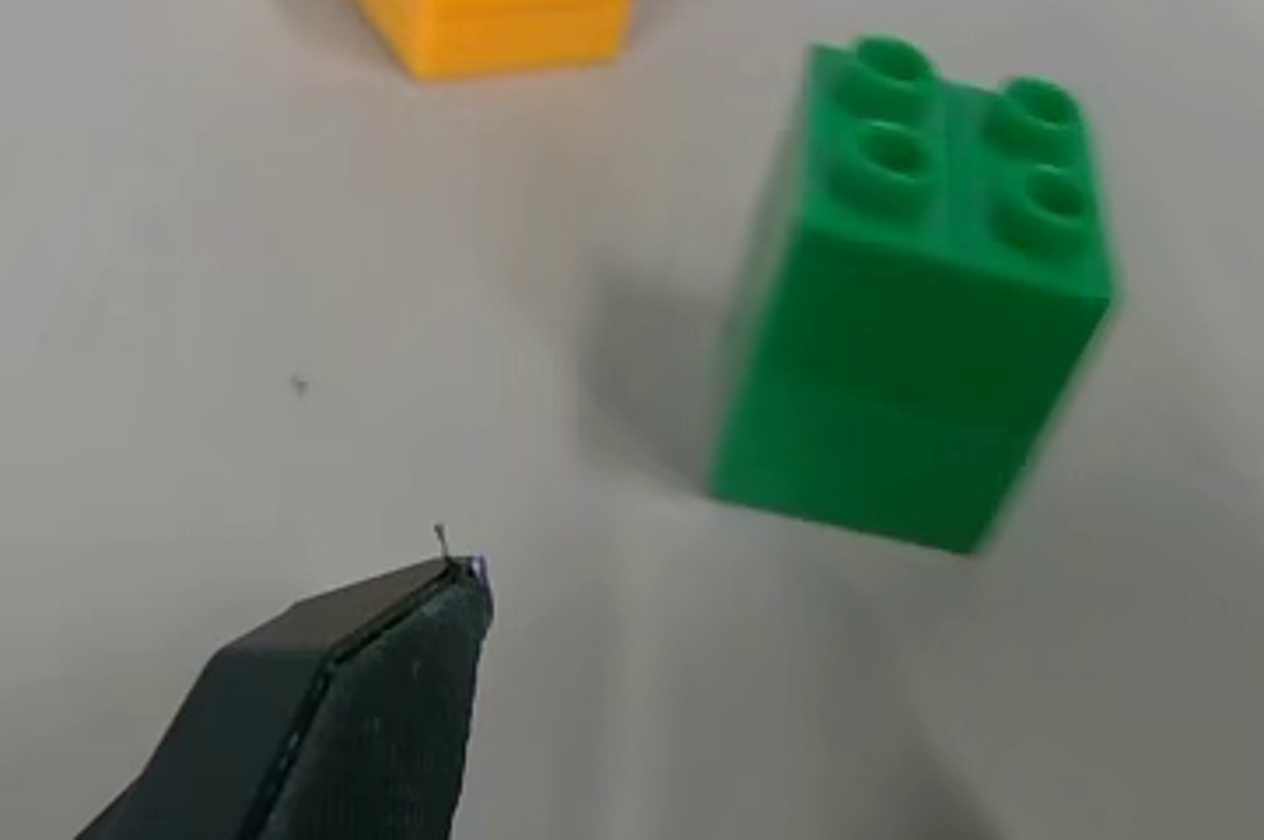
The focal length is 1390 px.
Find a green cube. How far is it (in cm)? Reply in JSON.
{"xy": [922, 309], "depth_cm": 12.7}
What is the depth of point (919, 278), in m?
0.124
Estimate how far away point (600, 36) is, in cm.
18.8
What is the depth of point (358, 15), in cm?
18.7
